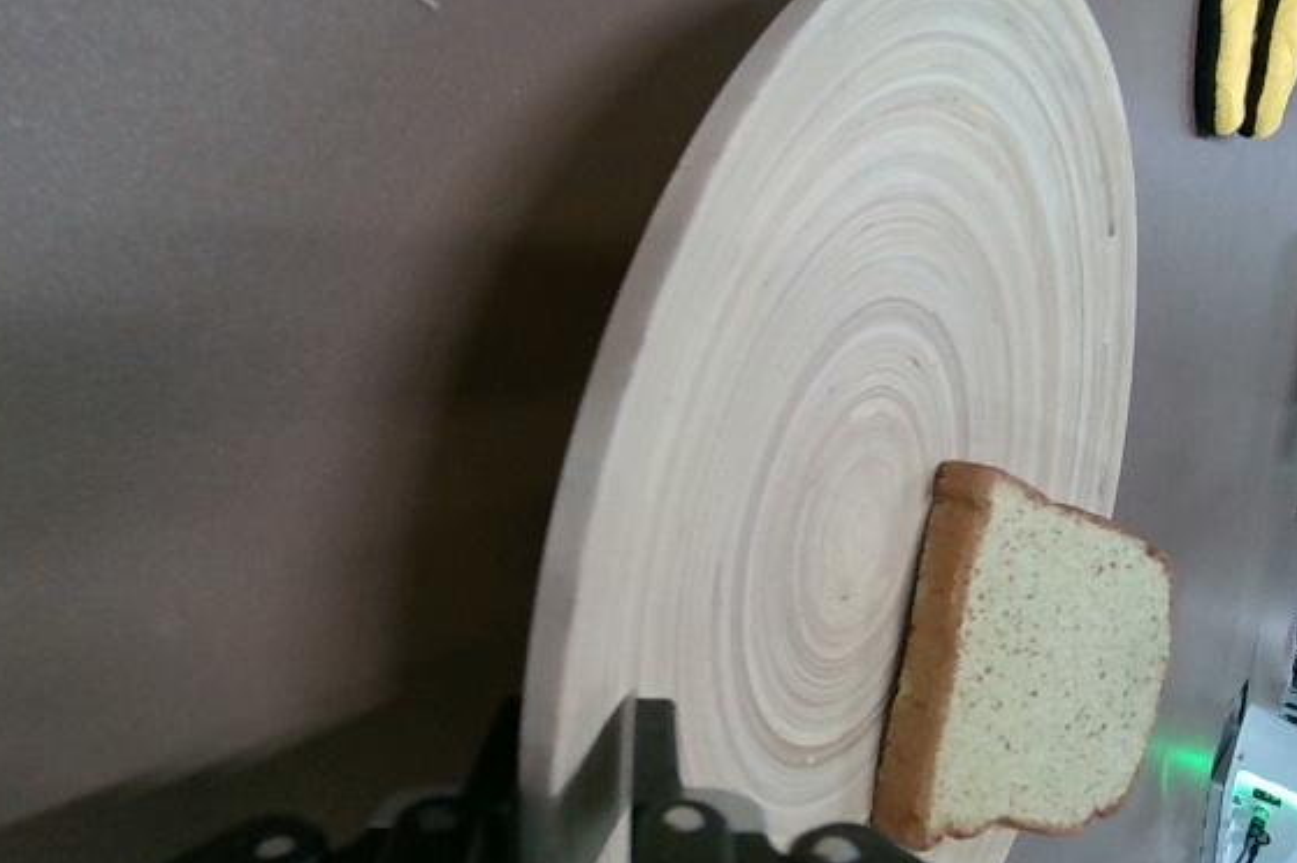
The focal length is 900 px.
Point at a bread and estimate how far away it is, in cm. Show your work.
Position in the image: (1033, 657)
Edge pixels: (998, 826), (1065, 506)
Size in the image = √((1065 − 998)² + (826 − 506)²) = 327 px
Actual size ≈ 10.4 cm
Depth = focal length × actual size ÷ size in the image = 900 × 10.4 ÷ 327 = 28.6 cm
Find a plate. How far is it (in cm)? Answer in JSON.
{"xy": [871, 358], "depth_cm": 23.1}
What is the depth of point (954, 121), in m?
0.225
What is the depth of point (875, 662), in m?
0.268
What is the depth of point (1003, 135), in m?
0.245
